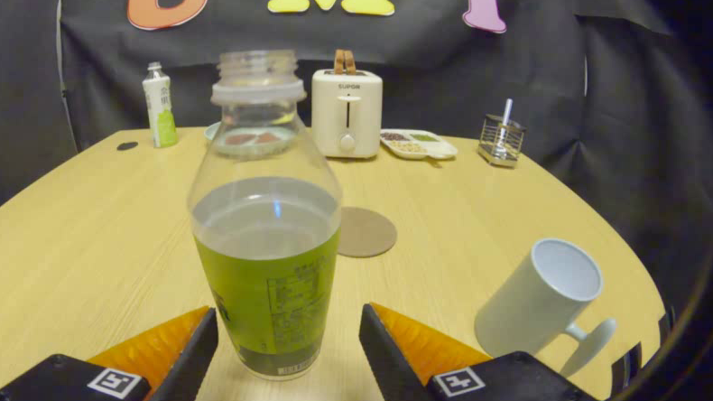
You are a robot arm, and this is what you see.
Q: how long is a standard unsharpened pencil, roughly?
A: It's about 19 cm long.
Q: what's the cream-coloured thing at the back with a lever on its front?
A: a toaster
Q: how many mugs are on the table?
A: There is one mug.
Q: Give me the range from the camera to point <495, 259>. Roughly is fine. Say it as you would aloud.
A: thirty centimetres
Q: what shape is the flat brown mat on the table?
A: round
